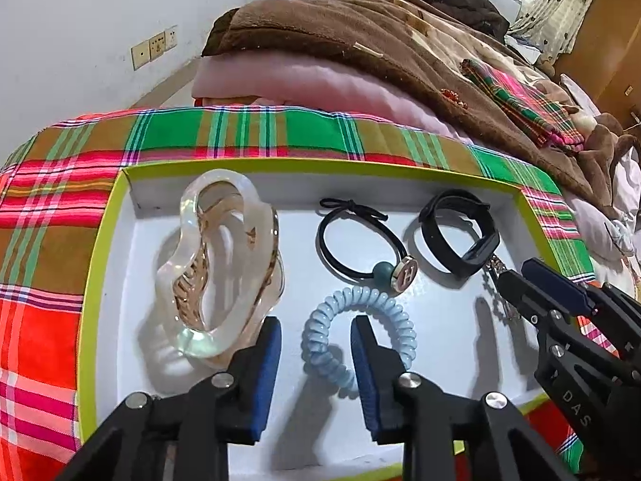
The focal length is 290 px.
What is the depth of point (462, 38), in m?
0.69
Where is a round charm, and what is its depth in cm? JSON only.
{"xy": [404, 273], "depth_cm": 14.7}
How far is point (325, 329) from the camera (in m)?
0.14
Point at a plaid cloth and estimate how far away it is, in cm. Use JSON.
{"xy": [533, 112], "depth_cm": 42.8}
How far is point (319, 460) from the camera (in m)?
0.11
